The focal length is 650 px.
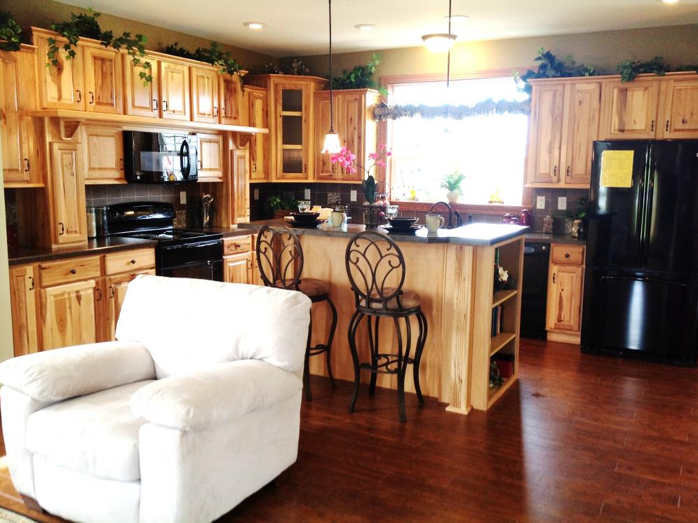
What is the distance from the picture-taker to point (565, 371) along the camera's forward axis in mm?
4644

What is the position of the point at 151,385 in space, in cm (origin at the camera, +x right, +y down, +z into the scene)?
(-72, 45, 235)

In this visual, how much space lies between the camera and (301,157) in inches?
261

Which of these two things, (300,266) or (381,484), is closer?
(381,484)

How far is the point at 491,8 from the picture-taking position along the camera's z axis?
479 cm

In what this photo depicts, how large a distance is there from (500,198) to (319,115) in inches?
78.3

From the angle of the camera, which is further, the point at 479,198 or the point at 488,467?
the point at 479,198

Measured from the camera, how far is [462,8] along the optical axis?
4.80m

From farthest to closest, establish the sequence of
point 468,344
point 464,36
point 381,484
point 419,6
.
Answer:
point 464,36
point 419,6
point 468,344
point 381,484

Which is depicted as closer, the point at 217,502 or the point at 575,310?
the point at 217,502

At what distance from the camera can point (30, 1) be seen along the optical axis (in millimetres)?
4568

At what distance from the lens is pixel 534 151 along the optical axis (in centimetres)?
560

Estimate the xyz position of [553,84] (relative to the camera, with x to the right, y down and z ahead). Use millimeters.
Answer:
(1729, -1495, 5444)

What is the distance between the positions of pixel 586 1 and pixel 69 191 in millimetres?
3882

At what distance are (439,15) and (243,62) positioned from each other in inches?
92.4

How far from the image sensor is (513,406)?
3900 mm

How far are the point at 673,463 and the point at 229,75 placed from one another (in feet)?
15.2

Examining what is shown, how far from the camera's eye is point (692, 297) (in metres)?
4.81

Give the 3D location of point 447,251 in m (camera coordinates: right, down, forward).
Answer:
(0.58, -0.06, 3.77)

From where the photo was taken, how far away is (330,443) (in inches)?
132

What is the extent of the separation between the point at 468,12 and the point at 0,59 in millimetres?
3282

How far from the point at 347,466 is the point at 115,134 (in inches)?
128

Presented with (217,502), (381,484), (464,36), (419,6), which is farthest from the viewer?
(464,36)
